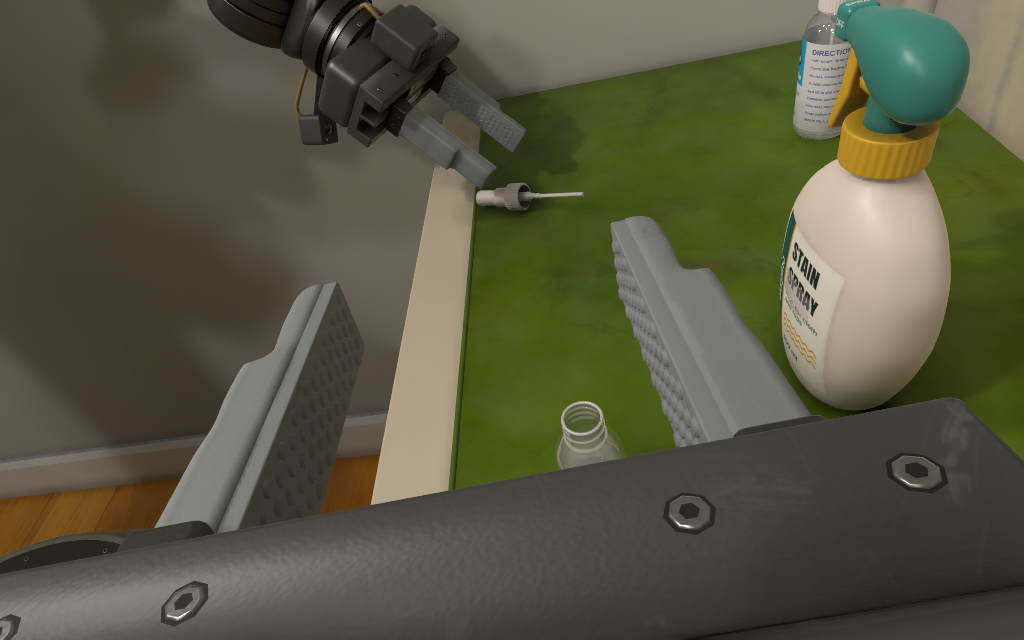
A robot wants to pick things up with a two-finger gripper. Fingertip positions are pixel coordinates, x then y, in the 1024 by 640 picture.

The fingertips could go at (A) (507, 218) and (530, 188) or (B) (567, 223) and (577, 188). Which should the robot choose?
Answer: A

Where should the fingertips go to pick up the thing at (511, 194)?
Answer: [[473, 197], [560, 217]]

